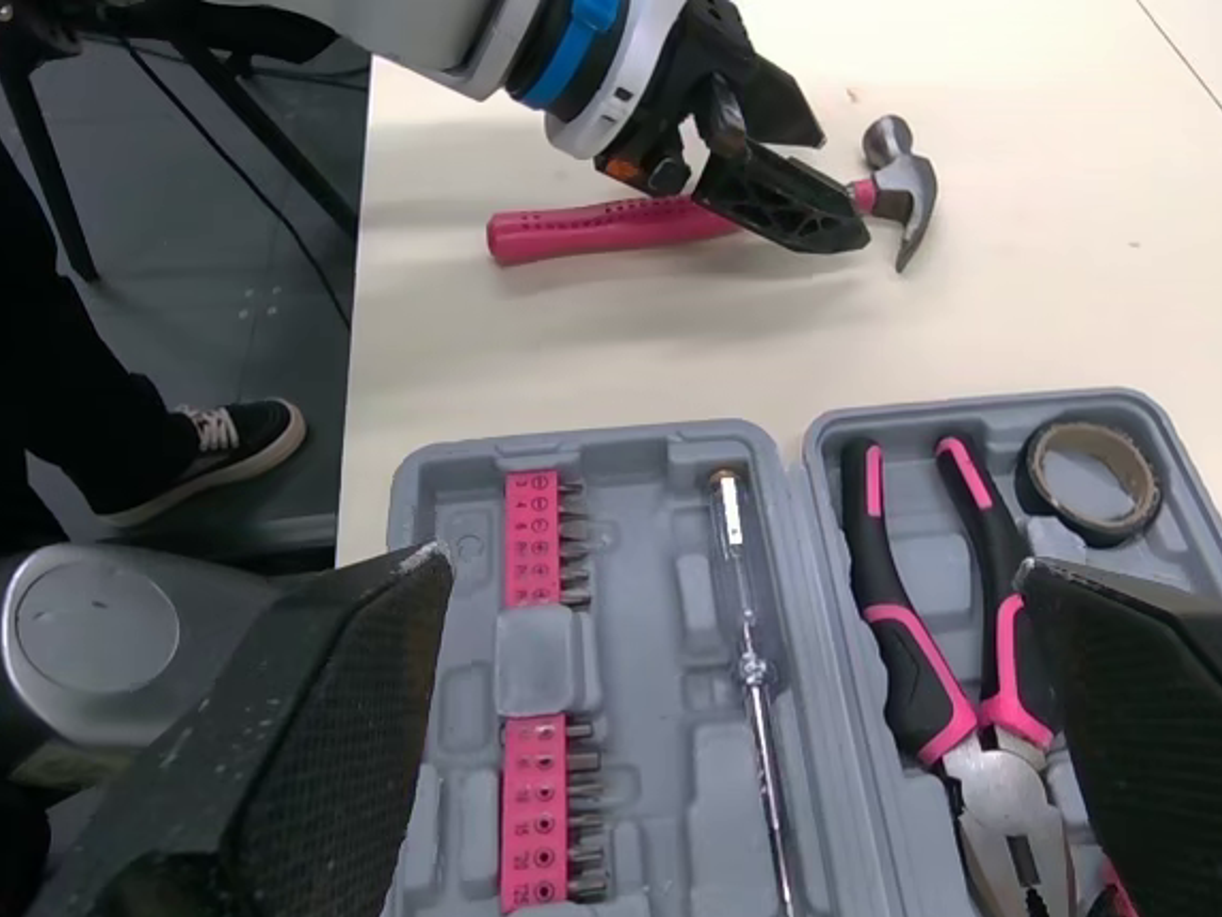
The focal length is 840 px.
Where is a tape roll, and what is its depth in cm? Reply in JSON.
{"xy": [1086, 438], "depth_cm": 26.5}
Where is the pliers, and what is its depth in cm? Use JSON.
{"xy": [986, 747], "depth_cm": 21.8}
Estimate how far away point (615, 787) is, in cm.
21.6
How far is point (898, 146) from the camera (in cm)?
34.6
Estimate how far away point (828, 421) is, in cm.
26.2
